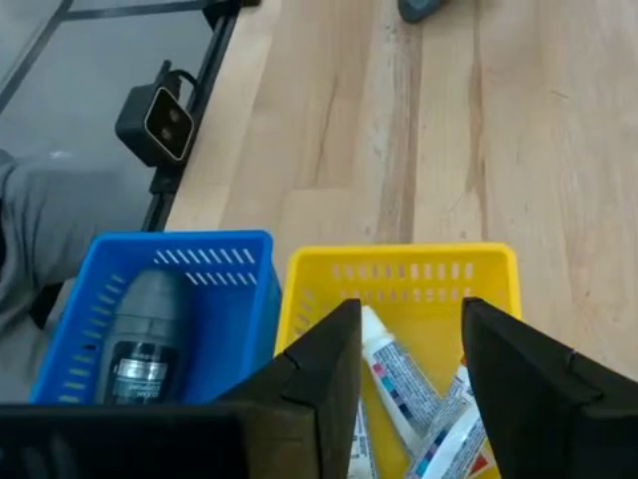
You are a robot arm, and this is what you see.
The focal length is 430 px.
I need to line up with the blue basket @ (223, 258). How far sideways? -> left by 10cm
Is the yellow basket @ (412, 280) to your left, gripper-wise? -> no
which way to nudge the arm for the white tube @ (362, 459), left or right -> left
In the direction the gripper is pointing, how far off is the blue basket @ (223, 258)? -> about 14cm
If we only count the gripper's forward direction, how far is the yellow basket @ (412, 280) from the fingertips? -> about 11cm
How far ahead, along the approach direction, is the white tube @ (362, 459) from the gripper fingers? -> about 7cm
